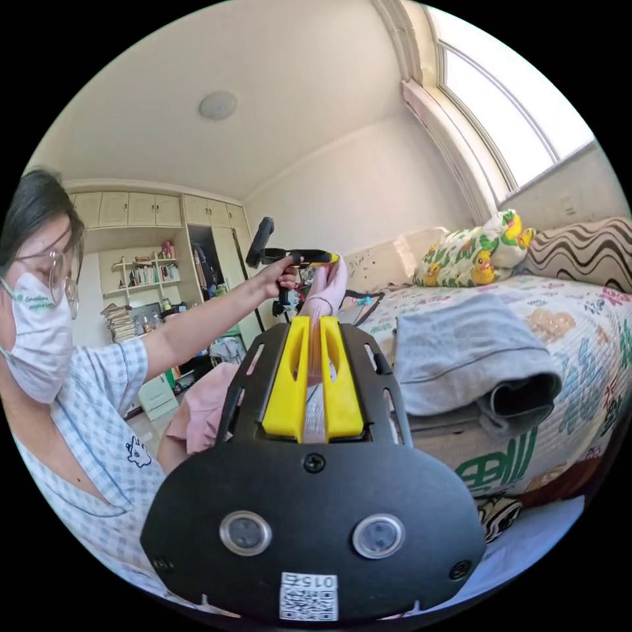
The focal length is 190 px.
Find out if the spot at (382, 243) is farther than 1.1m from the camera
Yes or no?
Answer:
yes
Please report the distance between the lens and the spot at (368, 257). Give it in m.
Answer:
around 2.67m
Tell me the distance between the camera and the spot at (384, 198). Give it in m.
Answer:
around 2.39m
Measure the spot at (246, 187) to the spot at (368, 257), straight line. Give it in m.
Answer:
around 2.92m
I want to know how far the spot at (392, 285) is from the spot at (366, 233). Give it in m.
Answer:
around 1.04m
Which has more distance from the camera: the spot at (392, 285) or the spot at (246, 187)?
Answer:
the spot at (246, 187)
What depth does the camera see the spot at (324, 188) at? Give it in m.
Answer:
around 2.77m
